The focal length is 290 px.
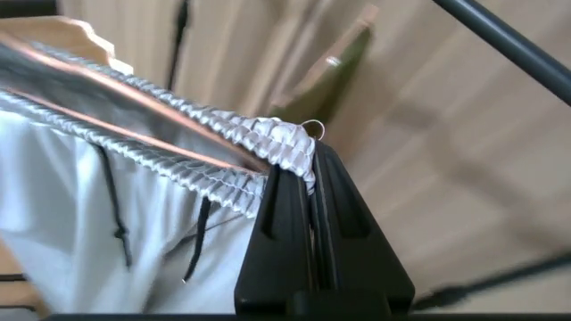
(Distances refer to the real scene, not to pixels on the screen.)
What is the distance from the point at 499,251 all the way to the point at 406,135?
346 millimetres

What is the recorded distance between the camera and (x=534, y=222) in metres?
0.576

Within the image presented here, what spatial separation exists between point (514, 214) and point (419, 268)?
324 mm

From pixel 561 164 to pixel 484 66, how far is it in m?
0.220

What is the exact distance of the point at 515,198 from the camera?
1.881ft

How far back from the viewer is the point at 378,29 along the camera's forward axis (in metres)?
0.547

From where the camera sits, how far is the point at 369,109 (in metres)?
0.656

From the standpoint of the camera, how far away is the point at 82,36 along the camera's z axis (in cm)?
137.5

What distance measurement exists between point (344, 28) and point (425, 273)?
0.700 meters

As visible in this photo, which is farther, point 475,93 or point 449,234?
point 449,234

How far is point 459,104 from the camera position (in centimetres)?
54.1

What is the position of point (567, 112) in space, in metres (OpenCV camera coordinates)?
(0.456, -0.077, 0.455)

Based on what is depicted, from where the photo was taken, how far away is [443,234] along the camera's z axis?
0.721 meters

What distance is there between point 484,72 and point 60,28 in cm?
172.7

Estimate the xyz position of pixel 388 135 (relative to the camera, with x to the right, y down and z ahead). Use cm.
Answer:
(24.5, -6.0, 66.5)

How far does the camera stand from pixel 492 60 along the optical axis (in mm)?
474

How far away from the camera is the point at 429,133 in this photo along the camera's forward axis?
606 mm

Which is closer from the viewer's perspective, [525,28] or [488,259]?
[525,28]

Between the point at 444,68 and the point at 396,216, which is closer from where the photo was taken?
the point at 444,68

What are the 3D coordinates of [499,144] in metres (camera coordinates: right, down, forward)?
(0.409, -0.032, 0.538)

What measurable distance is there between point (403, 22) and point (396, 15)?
0.018m
